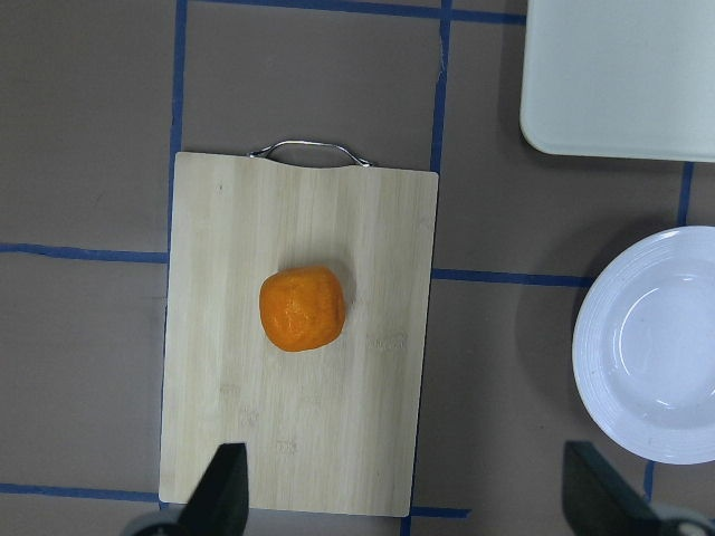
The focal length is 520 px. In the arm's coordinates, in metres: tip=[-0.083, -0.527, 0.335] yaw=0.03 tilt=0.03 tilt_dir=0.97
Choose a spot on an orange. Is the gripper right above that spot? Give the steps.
Orange: pixel (303, 309)
Where the gripper would land: (367, 302)
Error right in the picture ≈ -0.054 m
Error up in the picture ≈ 0.005 m
Picture right, in the arm's axes = (cos(yaw), sin(yaw)) = (cos(0.03), sin(0.03)) = (1.000, 0.030)
Picture up, in the arm's axes = (-sin(yaw), cos(yaw)) = (-0.030, 1.000)
Move = error right * picture right + error up * picture up = -0.054 * (1.000, 0.030) + 0.005 * (-0.030, 1.000) = (-0.054, 0.003) m
New position = tip + move = (-0.083, -0.527) + (-0.054, 0.003) = (-0.137, -0.524) m
Distance to move = sqrt((-0.054)^2 + 0.003^2) = 0.054 m
Lined up (within 0.02 m)? 0.054 >= 0.02, so no
